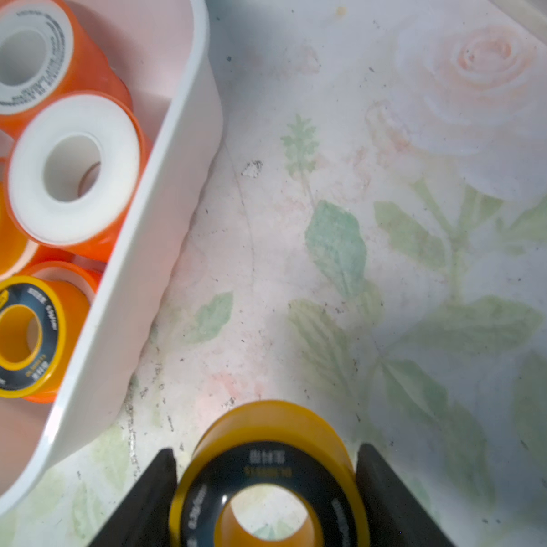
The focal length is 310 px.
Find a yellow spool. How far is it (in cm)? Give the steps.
Position in the image: (265, 428)
Endpoints: (183, 473), (354, 473)
Span in pixels = 354 − 183 = 171 px
Actual span ≈ 4.1 cm
Distance = focal length × actual span / span in pixels = 310 × 4.1 / 171 = 7.4 cm
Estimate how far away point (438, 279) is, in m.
0.161
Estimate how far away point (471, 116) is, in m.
0.170
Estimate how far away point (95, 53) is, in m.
0.169
